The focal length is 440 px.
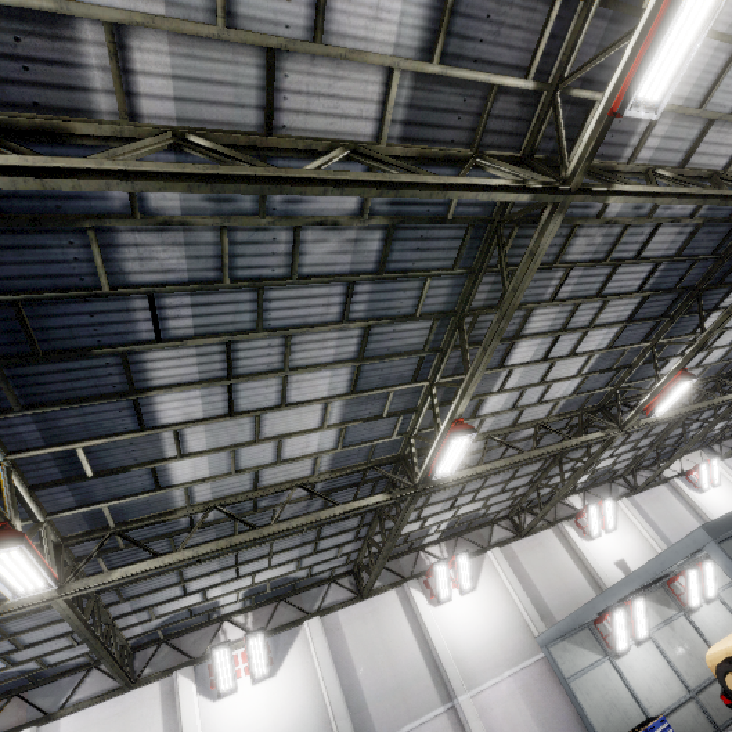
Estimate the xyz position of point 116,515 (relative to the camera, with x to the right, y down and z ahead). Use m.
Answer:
(-4.97, 3.00, 8.96)

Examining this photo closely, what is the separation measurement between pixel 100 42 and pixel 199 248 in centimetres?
219

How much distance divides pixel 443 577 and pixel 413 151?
15337 millimetres

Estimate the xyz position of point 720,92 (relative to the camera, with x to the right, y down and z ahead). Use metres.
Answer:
(5.81, -4.48, 7.16)

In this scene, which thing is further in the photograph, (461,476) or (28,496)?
(461,476)

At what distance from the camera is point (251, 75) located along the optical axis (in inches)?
184

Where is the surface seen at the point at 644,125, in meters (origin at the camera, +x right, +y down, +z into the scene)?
(4.48, -3.86, 7.05)

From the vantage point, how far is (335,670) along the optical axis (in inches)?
559

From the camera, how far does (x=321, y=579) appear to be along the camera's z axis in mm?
16245

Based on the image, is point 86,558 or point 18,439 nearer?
point 18,439

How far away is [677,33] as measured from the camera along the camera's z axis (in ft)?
14.6

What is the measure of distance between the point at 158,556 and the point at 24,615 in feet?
14.1

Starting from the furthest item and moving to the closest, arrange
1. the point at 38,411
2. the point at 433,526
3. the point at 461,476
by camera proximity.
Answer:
1. the point at 433,526
2. the point at 461,476
3. the point at 38,411

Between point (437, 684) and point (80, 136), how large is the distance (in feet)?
56.4

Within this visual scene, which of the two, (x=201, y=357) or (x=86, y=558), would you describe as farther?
(x=86, y=558)

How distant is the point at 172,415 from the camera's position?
7622mm

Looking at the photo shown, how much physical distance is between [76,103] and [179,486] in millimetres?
6821

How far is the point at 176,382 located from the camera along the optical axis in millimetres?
7147

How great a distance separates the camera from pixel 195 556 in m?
8.93

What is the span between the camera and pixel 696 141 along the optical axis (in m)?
7.71

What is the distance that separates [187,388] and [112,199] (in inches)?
123

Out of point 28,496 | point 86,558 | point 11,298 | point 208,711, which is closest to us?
point 11,298

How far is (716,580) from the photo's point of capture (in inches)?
642
